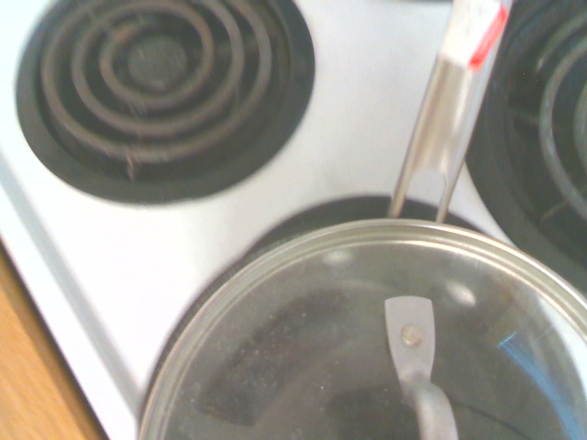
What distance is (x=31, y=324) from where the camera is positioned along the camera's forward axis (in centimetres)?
29.8

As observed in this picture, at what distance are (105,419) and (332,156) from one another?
19.1 centimetres

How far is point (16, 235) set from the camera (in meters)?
0.315

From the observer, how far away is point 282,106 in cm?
34.2

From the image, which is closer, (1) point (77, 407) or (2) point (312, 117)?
(1) point (77, 407)

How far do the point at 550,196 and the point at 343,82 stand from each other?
0.139 metres

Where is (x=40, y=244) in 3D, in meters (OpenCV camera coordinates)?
(-0.143, 0.016, 0.316)

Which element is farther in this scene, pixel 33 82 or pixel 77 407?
pixel 33 82

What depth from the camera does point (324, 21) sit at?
364 millimetres

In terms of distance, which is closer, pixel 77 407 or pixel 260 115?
pixel 77 407

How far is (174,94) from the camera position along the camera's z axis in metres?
0.338

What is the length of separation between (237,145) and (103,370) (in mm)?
146

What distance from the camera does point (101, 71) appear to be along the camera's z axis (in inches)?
13.58

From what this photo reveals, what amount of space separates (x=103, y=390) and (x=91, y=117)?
0.159m

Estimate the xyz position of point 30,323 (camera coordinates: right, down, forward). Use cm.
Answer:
(-14.0, 5.7, 29.8)

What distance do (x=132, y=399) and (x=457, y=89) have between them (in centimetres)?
22.1

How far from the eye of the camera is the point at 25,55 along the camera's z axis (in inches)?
13.94

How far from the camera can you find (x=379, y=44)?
0.358 m

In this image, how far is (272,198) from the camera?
0.328 meters

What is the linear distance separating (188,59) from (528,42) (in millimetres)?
212

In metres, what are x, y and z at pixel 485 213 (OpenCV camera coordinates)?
(0.108, -0.001, 0.318)
